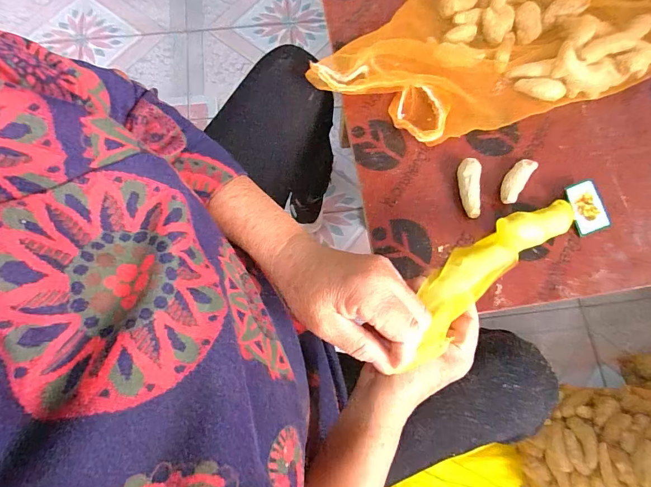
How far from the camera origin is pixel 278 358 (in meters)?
0.255

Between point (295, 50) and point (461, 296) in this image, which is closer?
point (461, 296)

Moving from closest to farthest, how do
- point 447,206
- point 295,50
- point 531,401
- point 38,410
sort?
point 38,410 < point 531,401 < point 447,206 < point 295,50

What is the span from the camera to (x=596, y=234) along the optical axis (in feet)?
1.434

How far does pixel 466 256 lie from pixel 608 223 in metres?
0.231

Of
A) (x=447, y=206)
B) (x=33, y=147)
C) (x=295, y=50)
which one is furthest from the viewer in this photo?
(x=295, y=50)

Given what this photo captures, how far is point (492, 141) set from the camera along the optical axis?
18.42 inches

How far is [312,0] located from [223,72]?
0.370 m

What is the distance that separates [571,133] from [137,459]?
0.555m

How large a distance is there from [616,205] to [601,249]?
6.6 centimetres

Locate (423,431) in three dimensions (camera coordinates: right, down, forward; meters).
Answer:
(0.101, 0.195, 0.383)

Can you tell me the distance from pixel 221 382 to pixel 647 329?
1.110 metres

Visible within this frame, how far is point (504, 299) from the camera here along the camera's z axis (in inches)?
16.19

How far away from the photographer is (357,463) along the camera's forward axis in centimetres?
28.1

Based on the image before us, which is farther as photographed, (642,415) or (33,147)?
(642,415)

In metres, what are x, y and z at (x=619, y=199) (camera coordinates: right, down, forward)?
(0.360, -0.054, 0.453)

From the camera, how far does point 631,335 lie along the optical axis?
892 mm

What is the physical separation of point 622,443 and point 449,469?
0.302 m

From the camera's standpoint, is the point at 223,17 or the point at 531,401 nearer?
the point at 531,401

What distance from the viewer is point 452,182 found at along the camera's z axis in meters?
0.449

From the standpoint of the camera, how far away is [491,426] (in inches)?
14.91

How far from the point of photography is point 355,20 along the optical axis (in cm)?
52.1

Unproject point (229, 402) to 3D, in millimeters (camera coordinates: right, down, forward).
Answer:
(-46, 76, 177)
